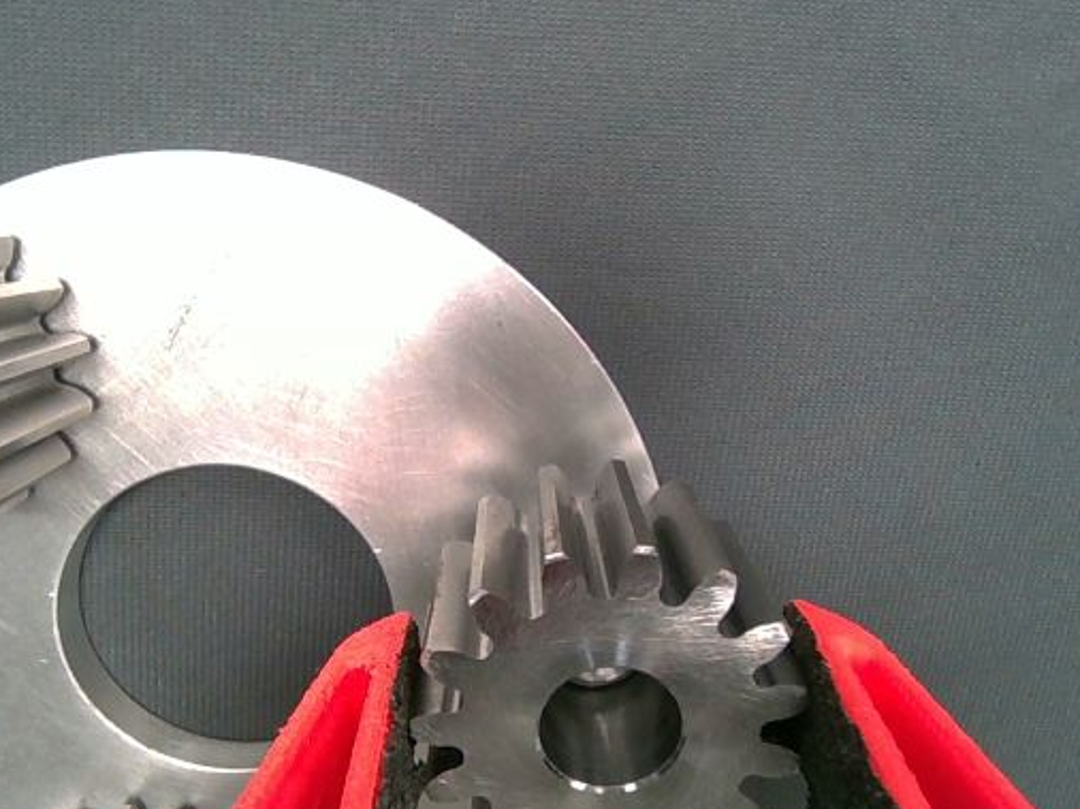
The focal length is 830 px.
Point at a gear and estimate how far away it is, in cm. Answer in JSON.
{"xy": [605, 690], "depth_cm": 9.4}
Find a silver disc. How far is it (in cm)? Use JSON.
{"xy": [293, 323], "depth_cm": 11.5}
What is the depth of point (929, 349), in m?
0.127
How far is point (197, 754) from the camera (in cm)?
13.4
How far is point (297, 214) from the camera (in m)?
0.112
